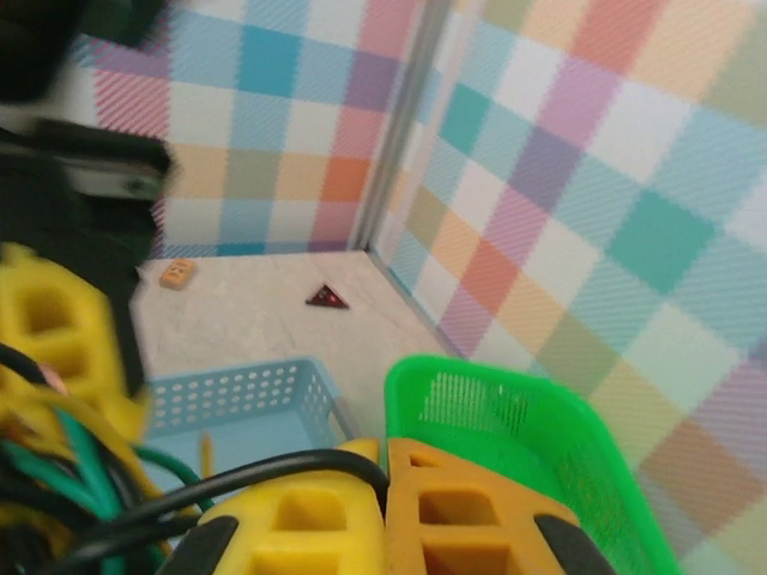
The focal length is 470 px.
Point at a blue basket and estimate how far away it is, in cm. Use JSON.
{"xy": [272, 407], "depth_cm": 53.1}
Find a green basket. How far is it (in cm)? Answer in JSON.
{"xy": [509, 422], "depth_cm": 59.3}
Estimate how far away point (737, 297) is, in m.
0.44
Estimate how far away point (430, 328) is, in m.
0.79
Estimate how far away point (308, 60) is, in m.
0.69
